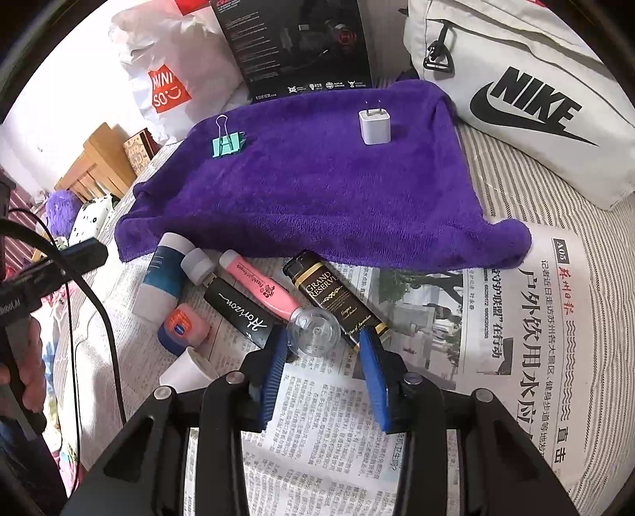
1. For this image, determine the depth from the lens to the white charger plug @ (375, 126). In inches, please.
8
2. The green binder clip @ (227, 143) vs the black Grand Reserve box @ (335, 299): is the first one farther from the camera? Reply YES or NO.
YES
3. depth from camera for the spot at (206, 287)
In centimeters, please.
17
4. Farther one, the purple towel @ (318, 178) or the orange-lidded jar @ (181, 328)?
purple towel
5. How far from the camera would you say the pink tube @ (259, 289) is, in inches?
6
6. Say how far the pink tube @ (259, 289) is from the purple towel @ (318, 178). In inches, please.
4
